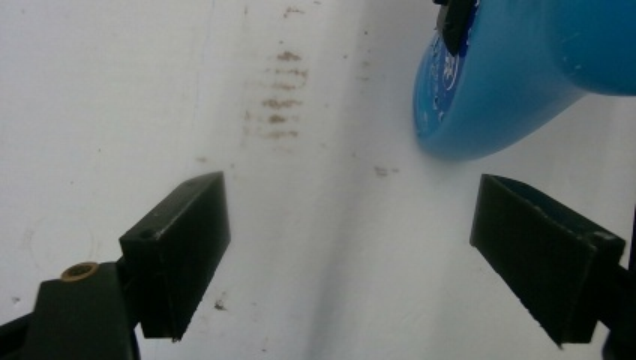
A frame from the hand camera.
Operator: How far is pixel [153, 86] away from pixel [155, 57]? Give it in millimeters. Reply in plain English.
Robot: Taking depth into account, pixel [153, 86] and pixel [155, 57] are 21 mm apart.
Operator: How far is pixel [375, 317] away from pixel [180, 144]? Give it in millimeters. Reply in plain English.
Robot: Taking depth into account, pixel [375, 317] and pixel [180, 144] are 180 mm apart.
Operator: How far is pixel [486, 33] away from pixel [395, 243]? Give it in millimeters. Reply in plain English.
Robot: Taking depth into account, pixel [486, 33] and pixel [395, 243] are 143 mm apart.
Operator: How far is pixel [153, 86] from me, looking through this camera? Give it in millimeters. Reply in plain English.
Robot: The image puts pixel [153, 86] at a depth of 237 mm.
Operator: Along the optical axis, what's the offset from pixel [486, 33] to pixel [305, 311]? Give it in millimeters. Reply in plain English.
Robot: How much farther pixel [305, 311] is than pixel [486, 33] from the camera: 113 mm.
Operator: Less than 500 mm from the camera: is that where pixel [395, 243] is? True or false?
Robot: true
Operator: For this image, determine the depth of pixel [155, 57]. Give it in millimeters. Reply in plain English.
Robot: Looking through the camera, pixel [155, 57] is about 239 mm away.
Operator: How far is pixel [180, 144] from where the picture was taken? Give it in millimeters. Reply in plain English.
Robot: As far as I can tell, pixel [180, 144] is 233 mm from the camera.
